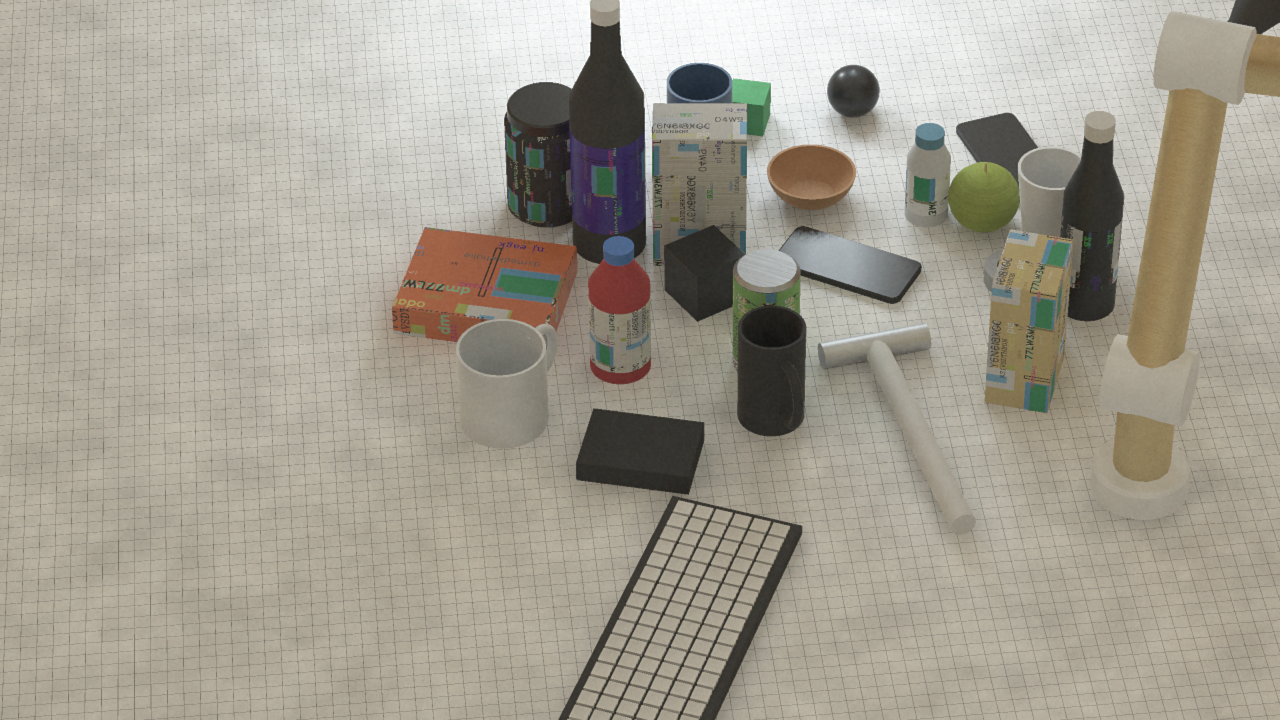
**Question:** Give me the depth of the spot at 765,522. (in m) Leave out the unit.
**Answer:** 3.68

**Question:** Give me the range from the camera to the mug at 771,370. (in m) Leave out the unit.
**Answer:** 3.74

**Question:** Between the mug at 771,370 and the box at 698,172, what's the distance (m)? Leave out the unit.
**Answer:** 0.27

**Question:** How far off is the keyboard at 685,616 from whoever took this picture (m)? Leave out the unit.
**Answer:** 3.58

